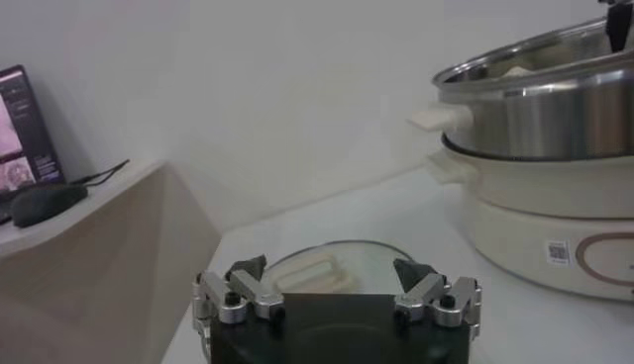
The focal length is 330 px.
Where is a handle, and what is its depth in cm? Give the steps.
Position in the image: (443, 117)
Edges: (412, 117), (473, 117)
Apparent size = 473 − 412 = 61 px
Real size ≈ 6.1 cm
Depth = focal length × real size ÷ apparent size = 330 × 6.1 ÷ 61 = 33.0 cm
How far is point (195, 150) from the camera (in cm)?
68.3
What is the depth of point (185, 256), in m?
0.77
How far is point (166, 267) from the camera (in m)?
0.77
